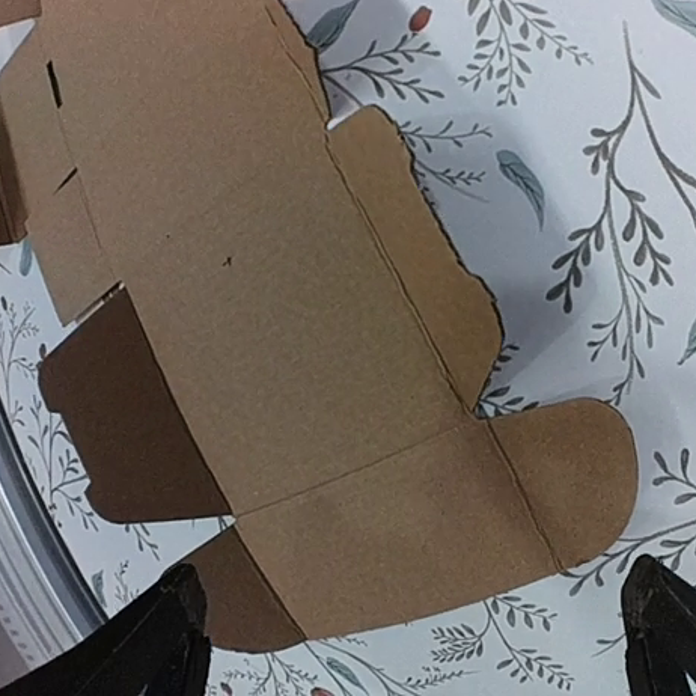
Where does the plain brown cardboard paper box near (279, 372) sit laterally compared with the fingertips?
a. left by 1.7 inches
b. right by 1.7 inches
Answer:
a. left by 1.7 inches
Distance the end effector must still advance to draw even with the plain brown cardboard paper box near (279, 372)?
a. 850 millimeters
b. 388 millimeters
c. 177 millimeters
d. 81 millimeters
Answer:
d. 81 millimeters
